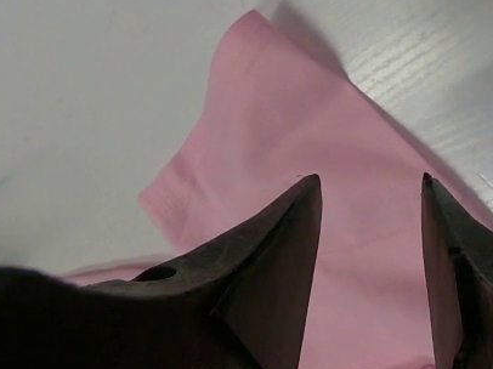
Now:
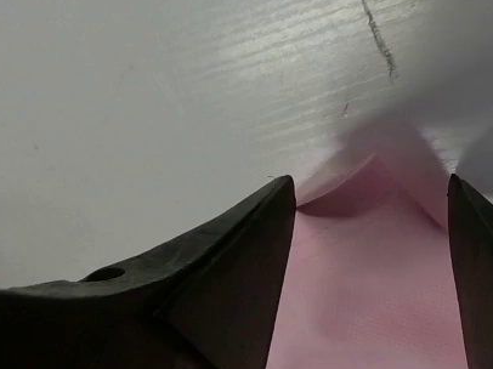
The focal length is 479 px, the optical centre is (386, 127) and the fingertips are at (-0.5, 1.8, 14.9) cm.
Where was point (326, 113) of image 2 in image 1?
[233, 6]
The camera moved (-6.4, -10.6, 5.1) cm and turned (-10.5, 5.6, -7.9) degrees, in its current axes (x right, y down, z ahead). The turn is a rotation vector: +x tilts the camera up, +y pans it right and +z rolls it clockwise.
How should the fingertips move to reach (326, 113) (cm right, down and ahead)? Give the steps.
Match in image 1: (233, 6)
Lens distortion: small
Corrected for the turn = (233, 6) rotated by (10.5, -5.6, 7.9) degrees = (193, -126)
Shift in y = -126 − 113 = -239 px
Pixels from centre = -126 − 127 = -253 px
Depth = (focal length × move down − pixels from centre × move ahead) / shift = (479 × (-10.6) − (-253) × 5.1) / (-239) = (-5077.4 − (-1290.3)) / (-239) = -3787.1 / (-239) = 15.8 cm
Right of the camera = (x − centre x) × depth / focal length = (326 − 386) × 15.8 / 479 = -2.0 cm
Down from the camera = (y − centre y) × depth / focal length = (113 − 127) × 15.8 / 479 = -0.5 cm
Offset = (right, down, depth) − fingertips = (-2.0, -0.5, 15.8) − (-0.5, 1.8, 14.9) = (-1.5, -2.3, 0.9) cm
Between the fingers? no
